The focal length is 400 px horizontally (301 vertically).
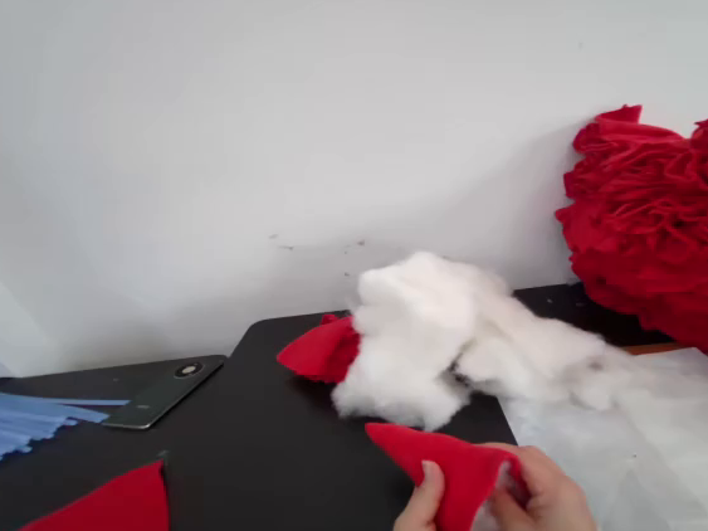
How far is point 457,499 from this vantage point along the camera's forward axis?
24.7 centimetres

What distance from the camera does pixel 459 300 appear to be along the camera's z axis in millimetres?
418

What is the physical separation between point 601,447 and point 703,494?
0.086 meters

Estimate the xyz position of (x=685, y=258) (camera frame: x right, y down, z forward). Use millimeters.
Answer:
(347, -10, 367)

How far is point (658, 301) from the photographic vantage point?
45.2 cm

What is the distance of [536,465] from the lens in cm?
25.6

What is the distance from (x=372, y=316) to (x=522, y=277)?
0.375 meters

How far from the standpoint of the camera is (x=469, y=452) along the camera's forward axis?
10.46 inches

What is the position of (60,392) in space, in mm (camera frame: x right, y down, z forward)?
(-436, 259, 667)

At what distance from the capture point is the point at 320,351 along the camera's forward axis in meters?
0.543

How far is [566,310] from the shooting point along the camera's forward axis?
61.4 centimetres

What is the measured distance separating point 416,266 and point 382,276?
4.4cm

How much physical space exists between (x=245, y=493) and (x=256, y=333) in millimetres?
312

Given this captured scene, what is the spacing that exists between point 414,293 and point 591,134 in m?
0.416

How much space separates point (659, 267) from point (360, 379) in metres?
0.386

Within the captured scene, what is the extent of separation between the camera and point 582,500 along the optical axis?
229 mm

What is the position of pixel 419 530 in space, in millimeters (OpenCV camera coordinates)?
(42, 231, 239)

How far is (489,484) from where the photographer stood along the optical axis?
24.2cm
